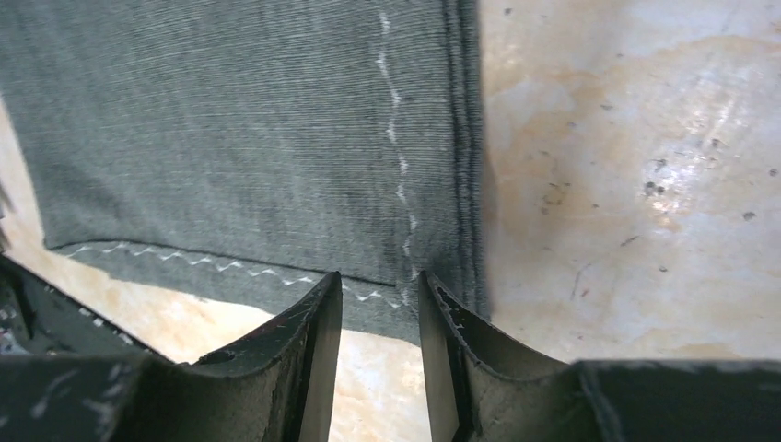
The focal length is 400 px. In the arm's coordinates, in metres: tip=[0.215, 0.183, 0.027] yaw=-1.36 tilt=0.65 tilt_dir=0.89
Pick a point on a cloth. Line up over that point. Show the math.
Cloth: pixel (250, 131)
Spot straight below the gripper: (394, 263)
Error right in the picture ≈ -0.065 m
Error up in the picture ≈ 0.049 m
Picture right, in the arm's axes = (cos(yaw), sin(yaw)) = (cos(-1.36), sin(-1.36)) = (0.209, -0.978)
Picture up, in the arm's axes = (-sin(yaw), cos(yaw)) = (0.978, 0.209)
Move = error right · picture right + error up · picture up = -0.065 · (0.209, -0.978) + 0.049 · (0.978, 0.209) = (0.034, 0.074) m
New position = tip + move = (0.215, 0.183) + (0.034, 0.074) = (0.249, 0.257) m
Length of the move = √(0.034² + 0.074²) = 0.081 m
Lined up before the move (within 0.02 m)? 0.081 ≥ 0.02, so no
